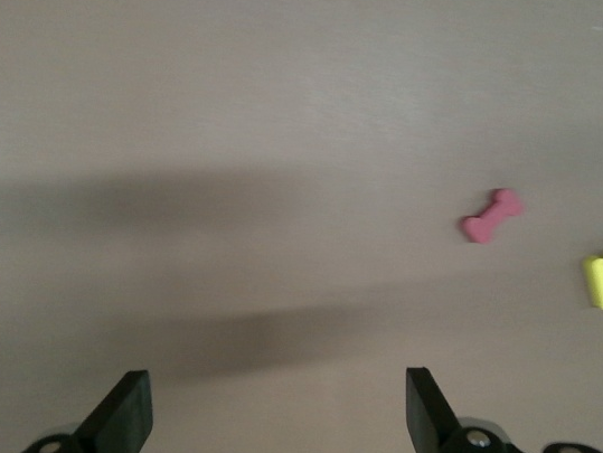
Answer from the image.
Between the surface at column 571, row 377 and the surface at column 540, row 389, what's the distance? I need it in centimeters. It's about 2.1 cm.
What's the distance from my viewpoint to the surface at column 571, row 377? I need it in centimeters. 26.8 cm or so.
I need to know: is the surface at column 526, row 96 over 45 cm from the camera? No.
